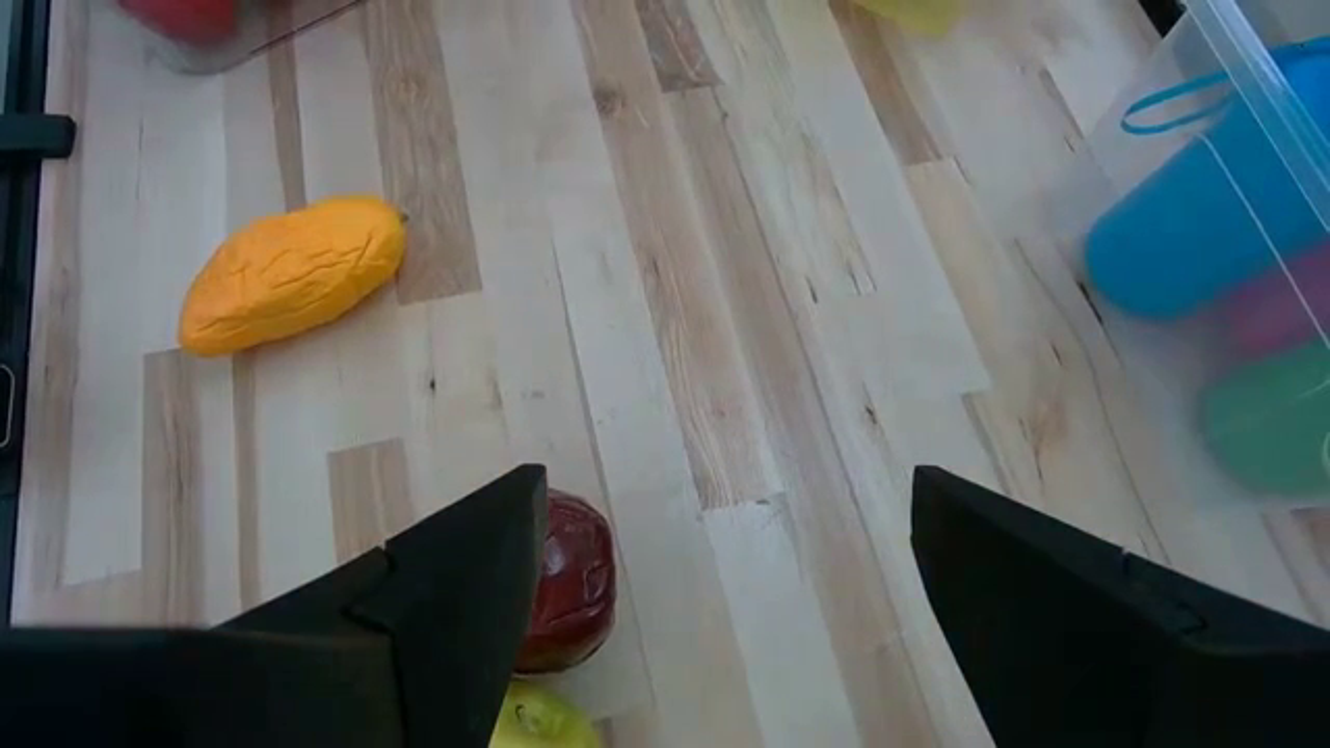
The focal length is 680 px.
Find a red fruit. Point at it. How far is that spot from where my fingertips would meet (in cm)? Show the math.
Where the fingertips would meet: pixel (732, 492), depth ~ 10.9 cm
Red fruit: pixel (574, 593), depth ~ 26.0 cm
Ahead = object depth - fingertip depth = 26.0 - 10.9 = 15.1 cm
Right of the fingertips ~ -4.6 cm
Down from the fingertips ~ 6.5 cm
Straight-line distance = sqrt(ahead**2 + right**2 + down**2) = sqrt(15.1**2 + (-4.6)**2 + 6.5**2) = 17.1 cm
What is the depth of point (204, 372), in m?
0.349
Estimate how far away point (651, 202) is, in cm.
40.1
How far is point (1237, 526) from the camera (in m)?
0.355
